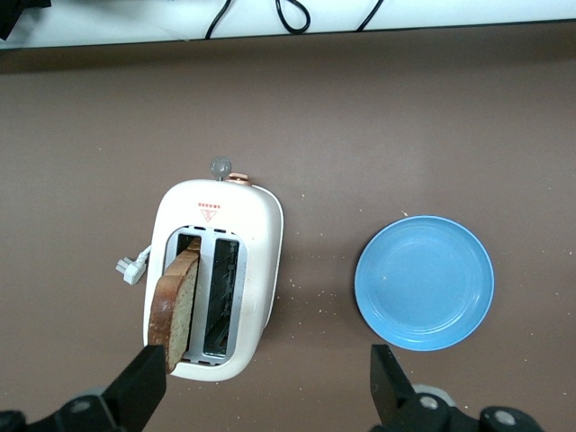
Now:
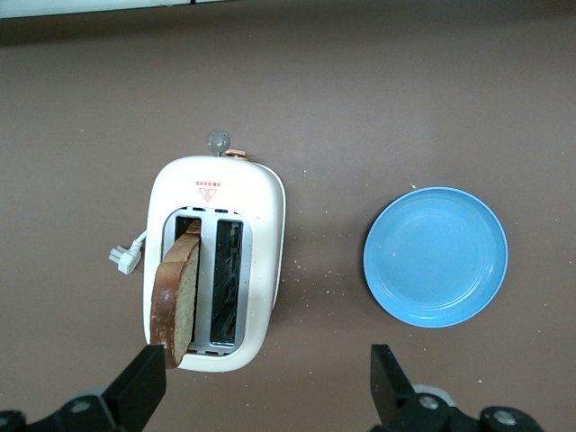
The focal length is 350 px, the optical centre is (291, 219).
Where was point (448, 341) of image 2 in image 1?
[435, 365]
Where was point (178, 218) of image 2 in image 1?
[181, 235]
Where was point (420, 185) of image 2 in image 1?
[412, 213]
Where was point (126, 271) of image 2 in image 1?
[131, 281]
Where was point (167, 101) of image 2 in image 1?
[179, 125]
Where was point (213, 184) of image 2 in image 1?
[214, 206]
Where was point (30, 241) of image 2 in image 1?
[43, 249]
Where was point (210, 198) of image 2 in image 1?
[210, 219]
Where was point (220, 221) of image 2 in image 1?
[218, 240]
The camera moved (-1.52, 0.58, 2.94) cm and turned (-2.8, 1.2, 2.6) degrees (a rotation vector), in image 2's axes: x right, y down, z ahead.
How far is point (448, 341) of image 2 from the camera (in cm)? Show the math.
Match in image 1: (435, 365)
Lens distortion: small
With the camera's turn undone = (435, 365) rotated by (2.8, -1.2, -2.6) degrees = (430, 338)
Shift in x = 430 − 448 = -18 px
Pixels from centre = 430 − 291 = 139 px
Depth = (focal length × move right − pixels from centre × move ahead) / shift = (350 × (-1.52) − 139 × 2.94) / (-18) = (-532 − 408.66) / (-18) = -940.66 / (-18) = 52.3 cm
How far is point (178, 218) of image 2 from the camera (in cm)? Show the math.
Match in image 1: (181, 235)
Lens distortion: small
With the camera's turn undone = (181, 235) rotated by (2.8, -1.2, -2.6) degrees = (174, 223)
Shift in y = 223 − 218 = 5 px, too small to triangulate
Estimated depth ≈ 34.8 cm
